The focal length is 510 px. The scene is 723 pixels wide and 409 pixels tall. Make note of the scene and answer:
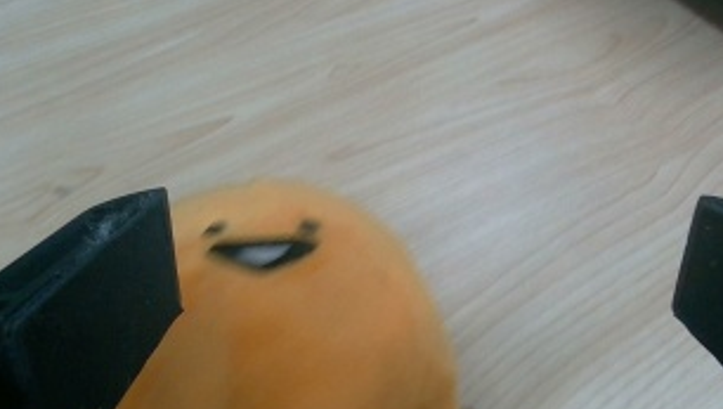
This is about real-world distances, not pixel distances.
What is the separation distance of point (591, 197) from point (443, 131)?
8.6 centimetres

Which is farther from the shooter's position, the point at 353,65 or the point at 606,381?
the point at 353,65

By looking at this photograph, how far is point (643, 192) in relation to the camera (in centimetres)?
26.3

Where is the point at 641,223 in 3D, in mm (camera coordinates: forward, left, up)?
(252, -141, -10)

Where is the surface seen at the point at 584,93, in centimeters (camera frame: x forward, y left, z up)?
(30.3, -13.5, 6.7)

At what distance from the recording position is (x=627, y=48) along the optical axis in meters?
0.326

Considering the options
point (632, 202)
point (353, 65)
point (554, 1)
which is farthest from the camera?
point (554, 1)

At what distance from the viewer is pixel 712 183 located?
266 millimetres

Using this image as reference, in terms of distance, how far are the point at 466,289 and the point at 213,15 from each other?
0.816ft

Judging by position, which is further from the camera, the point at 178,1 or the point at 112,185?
the point at 178,1

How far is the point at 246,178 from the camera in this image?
0.270 meters

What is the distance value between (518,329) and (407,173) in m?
0.096

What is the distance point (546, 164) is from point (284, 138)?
0.144 meters

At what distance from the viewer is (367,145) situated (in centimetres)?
28.2

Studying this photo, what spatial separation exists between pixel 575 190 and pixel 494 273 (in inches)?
2.68

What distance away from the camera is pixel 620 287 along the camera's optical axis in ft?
0.768

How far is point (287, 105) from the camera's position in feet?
0.981

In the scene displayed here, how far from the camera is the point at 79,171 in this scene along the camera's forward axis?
0.274 meters

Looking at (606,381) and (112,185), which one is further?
(112,185)

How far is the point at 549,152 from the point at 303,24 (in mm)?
179

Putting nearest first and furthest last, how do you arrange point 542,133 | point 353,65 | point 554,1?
point 542,133 < point 353,65 < point 554,1

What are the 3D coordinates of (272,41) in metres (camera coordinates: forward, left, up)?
(0.331, 0.057, 0.105)

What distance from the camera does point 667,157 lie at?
0.275m
